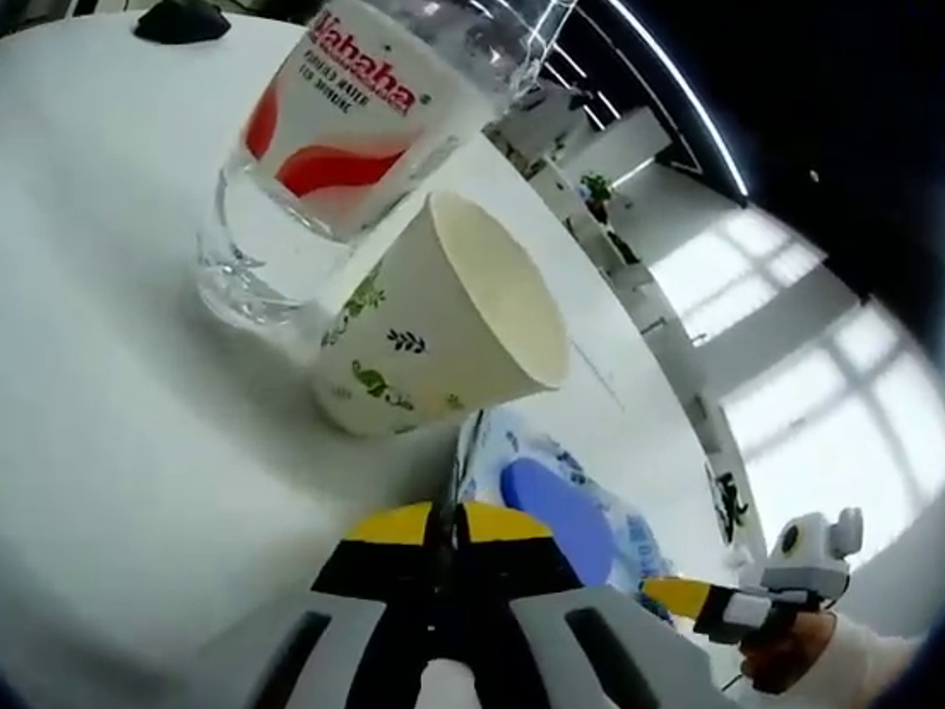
The span of the paper cup from edge to edge is 5.8 cm.
In the real world, the longest dimension of the paper cup is about 8.8 cm.
The paper cup lies at roughly 9.0 cm from the camera.
